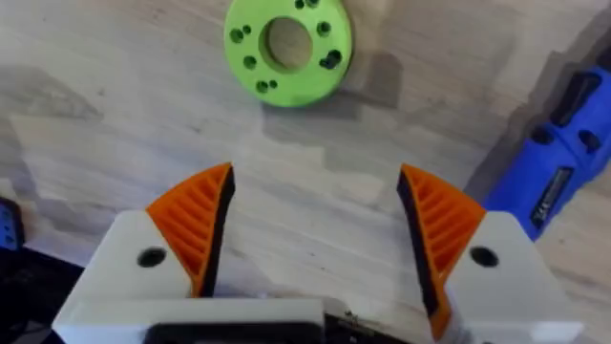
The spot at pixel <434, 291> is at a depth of 10.9 cm.
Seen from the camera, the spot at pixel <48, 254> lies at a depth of 39.3 cm.
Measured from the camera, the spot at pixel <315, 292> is 36.2 cm away.
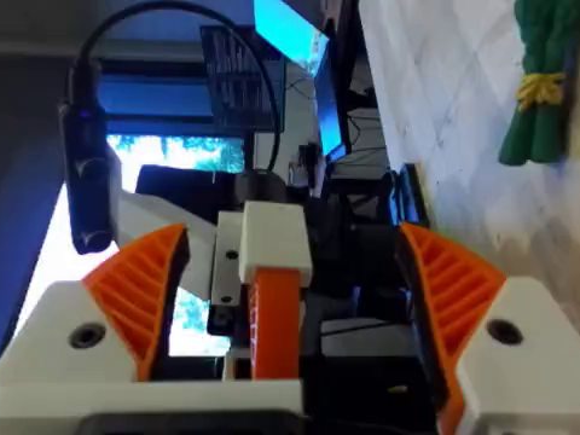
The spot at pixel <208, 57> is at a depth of 197.3 cm.
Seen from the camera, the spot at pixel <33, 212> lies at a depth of 253.4 cm.
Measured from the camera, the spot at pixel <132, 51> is 318.9 cm away.
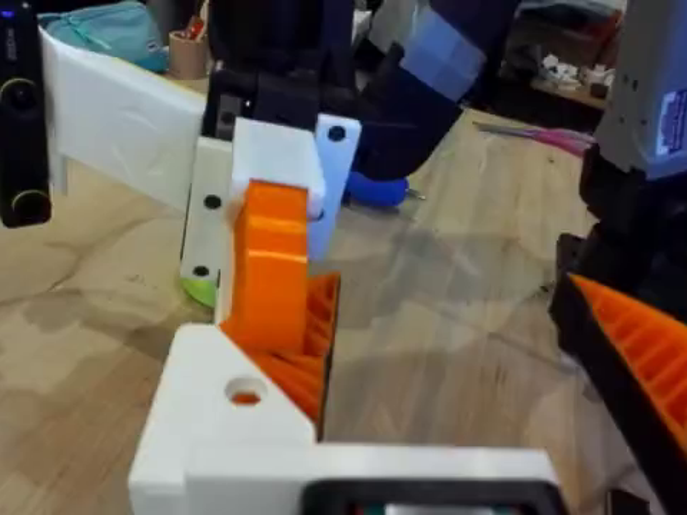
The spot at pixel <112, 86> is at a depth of 23.6 cm.
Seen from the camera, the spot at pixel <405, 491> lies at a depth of 7.9 cm.
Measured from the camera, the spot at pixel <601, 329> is 14.7 cm away.
